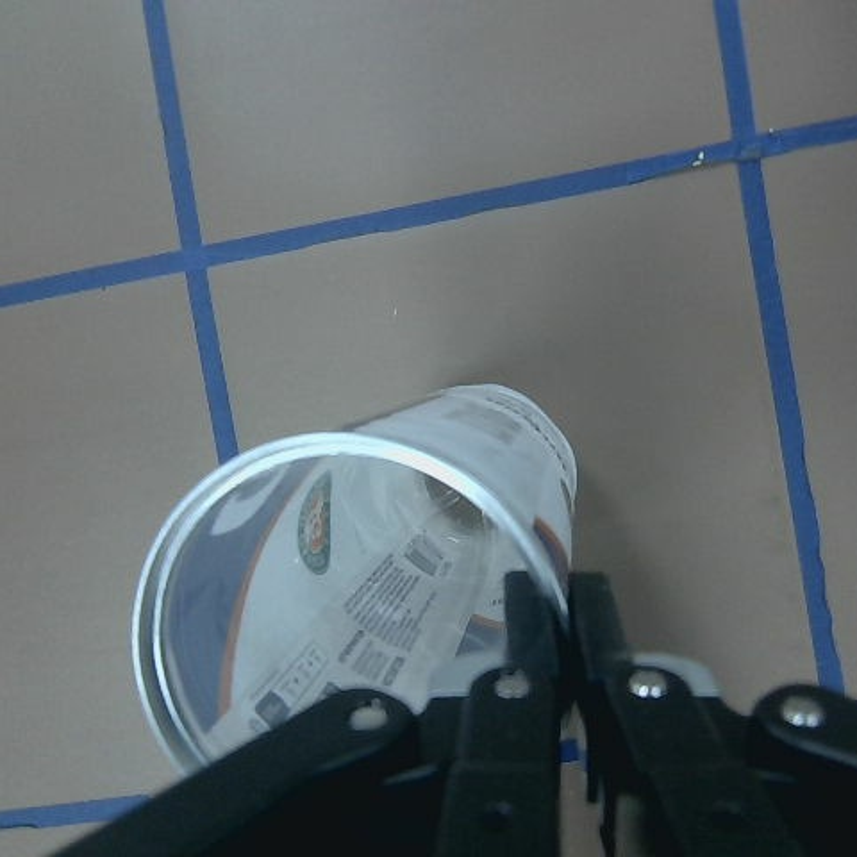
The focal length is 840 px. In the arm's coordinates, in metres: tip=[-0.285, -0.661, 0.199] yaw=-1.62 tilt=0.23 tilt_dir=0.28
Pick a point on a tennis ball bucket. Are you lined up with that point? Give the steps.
Tennis ball bucket: pixel (334, 561)
Spot straight below the gripper: (558, 628)
Offset right in the picture ~ -0.063 m
Offset up in the picture ~ 0.003 m
Picture right, in the arm's axes = (cos(yaw), sin(yaw)) = (cos(-1.62), sin(-1.62)) = (-0.049, -0.999)
Picture up, in the arm's axes = (-sin(yaw), cos(yaw)) = (0.999, -0.049)
Move = offset right * picture right + offset up * picture up = -0.063 * (-0.049, -0.999) + 0.003 * (0.999, -0.049) = (0.006, 0.063) m
Goal = tip + move = (-0.285, -0.661) + (0.006, 0.063) = (-0.279, -0.598) m
Distance to move = sqrt(0.006**2 + 0.063**2) = 0.063 m
Lined up (within 0.02 m)? 0.063 >= 0.02, so no
